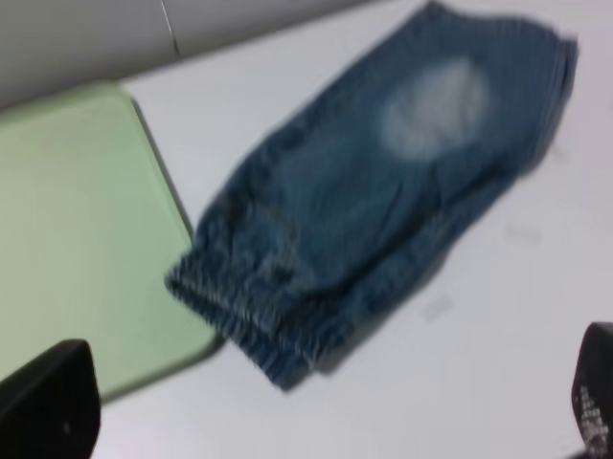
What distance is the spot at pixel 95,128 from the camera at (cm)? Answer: 63.1 centimeters
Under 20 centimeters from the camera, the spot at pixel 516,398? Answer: no
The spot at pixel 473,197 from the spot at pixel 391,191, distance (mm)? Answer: 73 millimeters
